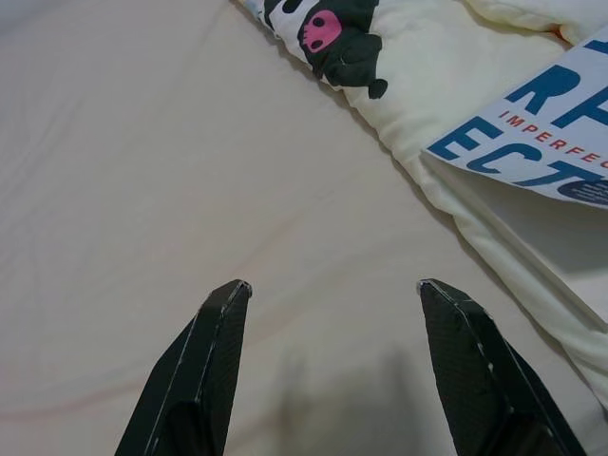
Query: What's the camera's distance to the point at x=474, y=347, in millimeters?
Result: approximately 80 mm
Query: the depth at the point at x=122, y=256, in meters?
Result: approximately 0.345 m
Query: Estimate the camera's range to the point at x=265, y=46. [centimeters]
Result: approximately 45.4 cm
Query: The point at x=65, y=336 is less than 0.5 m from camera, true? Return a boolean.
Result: true
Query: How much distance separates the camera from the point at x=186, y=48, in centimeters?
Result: approximately 50.2 cm
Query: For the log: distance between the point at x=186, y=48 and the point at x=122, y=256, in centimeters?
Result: approximately 30.3 cm
